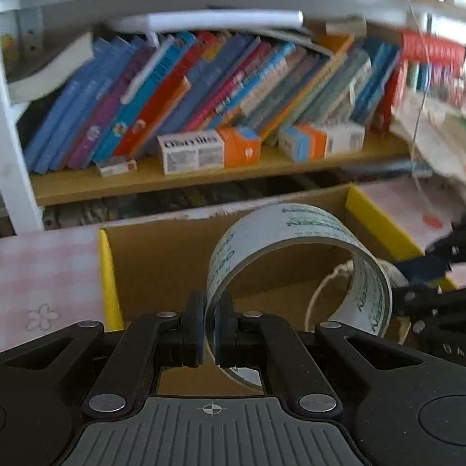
For a vector drawn from the bookshelf at x=67, y=186 to the tape roll at x=272, y=227 in image coordinates, does its horizontal component point right or left?
Answer: Right.
Would sliding the bookshelf at x=67, y=186 a little leftward in the image bring it nearer to the tape roll at x=272, y=227?
Answer: No.
